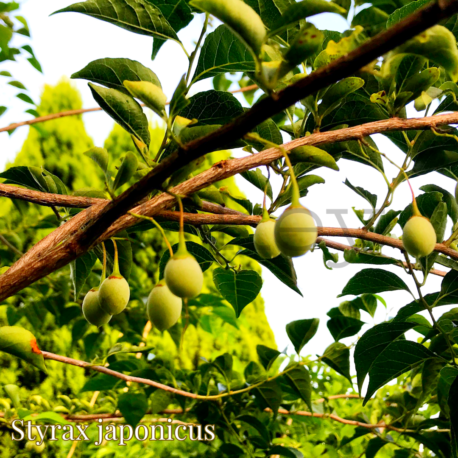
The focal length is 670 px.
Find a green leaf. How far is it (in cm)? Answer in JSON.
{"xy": [115, 73], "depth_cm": 20.0}
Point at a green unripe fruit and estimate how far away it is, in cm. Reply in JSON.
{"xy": [163, 307], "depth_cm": 18.2}
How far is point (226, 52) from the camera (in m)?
0.20
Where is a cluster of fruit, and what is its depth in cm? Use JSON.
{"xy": [158, 297], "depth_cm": 18.3}
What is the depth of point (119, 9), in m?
0.20
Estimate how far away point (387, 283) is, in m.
0.25
